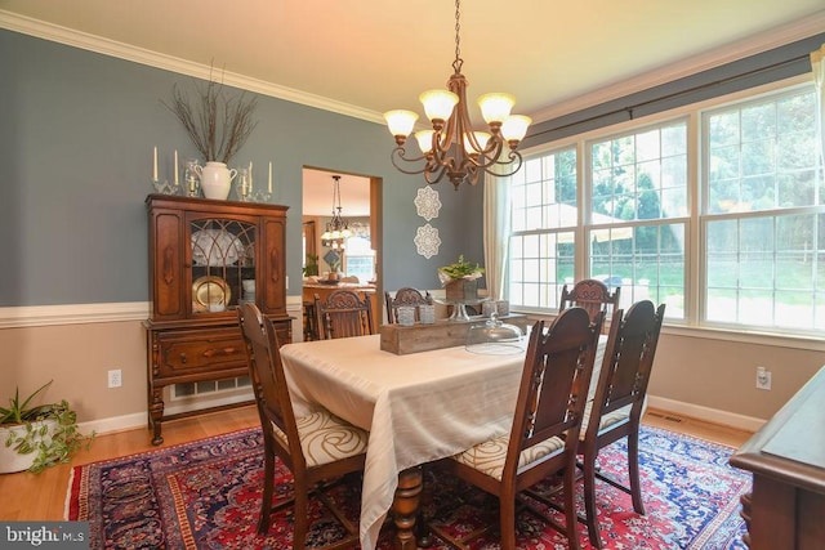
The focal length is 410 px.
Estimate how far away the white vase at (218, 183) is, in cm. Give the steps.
Opposite edges: (217, 161), (217, 200)
Actual size ≈ 28.1 cm
Size in pixels = 200 - 161 = 39 px
Distance = focal length * actual size / size in pixels = 410 * 28.1 / 39 = 295.4 cm
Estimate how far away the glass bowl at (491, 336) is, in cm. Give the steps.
Opposite edges: (467, 335), (524, 336)
Actual size ≈ 29.4 cm
Size in pixels = sqrt((524 - 467)^2 + (336 - 335)^2) = 57 px
Distance = focal length * actual size / size in pixels = 410 * 29.4 / 57 = 211.5 cm
